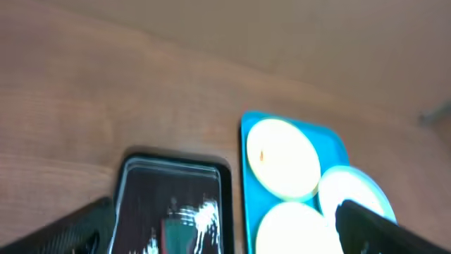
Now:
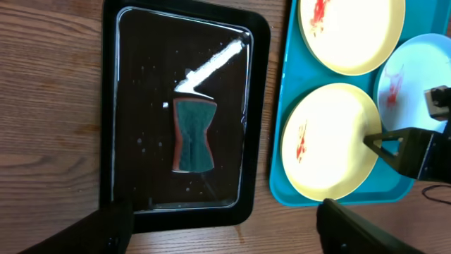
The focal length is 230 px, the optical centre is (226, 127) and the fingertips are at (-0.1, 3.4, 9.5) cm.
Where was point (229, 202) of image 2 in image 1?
out of view
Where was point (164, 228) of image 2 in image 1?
out of view
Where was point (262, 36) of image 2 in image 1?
[226, 171]
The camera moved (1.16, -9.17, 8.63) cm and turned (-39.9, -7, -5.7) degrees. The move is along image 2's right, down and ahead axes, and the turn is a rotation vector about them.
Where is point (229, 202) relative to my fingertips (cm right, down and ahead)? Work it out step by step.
Match in image 1: out of view, so can't triangulate
Depth ≈ 33.7 cm
Right of the camera = (x - centre x) * depth / focal length = (229 - 226) * 33.7 / 230 = 0.4 cm
Down from the camera = (y - centre y) * depth / focal length = (202 - 127) * 33.7 / 230 = 11.0 cm
From the fingertips = (right, down, depth) - fingertips = (0.4, 11.0, 33.7) - (-0.1, 3.4, 9.5) = (0.5, 7.6, 24.2) cm
Between the fingers? no
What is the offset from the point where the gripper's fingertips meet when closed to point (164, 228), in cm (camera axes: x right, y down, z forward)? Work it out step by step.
Match in image 1: out of view, so can't triangulate
Depth ≈ 30.1 cm
Right of the camera ≈ -8.2 cm
Down from the camera ≈ 13.4 cm
From the fingertips = (right, down, depth) - fingertips = (-8.2, 13.4, 30.1) - (-0.1, 3.4, 9.5) = (-8.1, 10.0, 20.6) cm
Between the fingers? no
